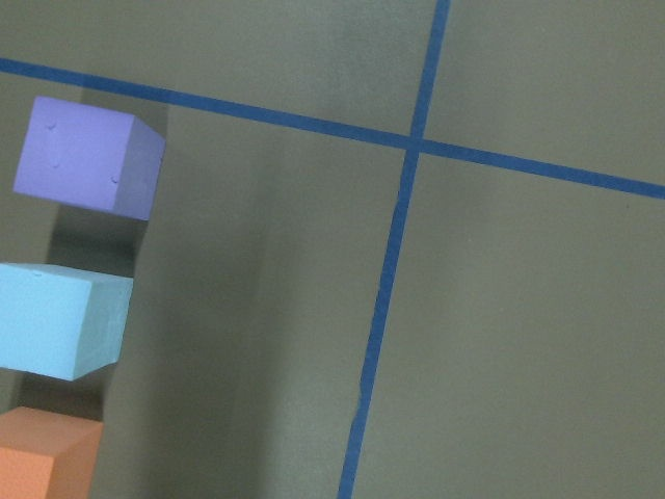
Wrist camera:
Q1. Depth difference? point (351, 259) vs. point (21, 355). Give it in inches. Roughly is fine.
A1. 3

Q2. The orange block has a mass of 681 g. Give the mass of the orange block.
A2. 681 g

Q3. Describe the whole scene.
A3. Three coloured blocks, one purple, one light blue and one orange, stand in a row along the left side of a plain grey-brown surface. Two dark blue lines cross on the surface, and the rest of it is empty. The orange block is partly cut off by the edge of the photo.

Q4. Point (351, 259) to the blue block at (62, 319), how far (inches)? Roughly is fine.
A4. 7

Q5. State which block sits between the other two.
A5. The light blue block is between the purple block and the orange block.

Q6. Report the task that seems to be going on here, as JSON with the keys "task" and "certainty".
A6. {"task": "arranging or picking up coloured blocks on a taped surface", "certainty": "low"}

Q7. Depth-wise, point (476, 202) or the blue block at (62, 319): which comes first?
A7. blue block at (62, 319)

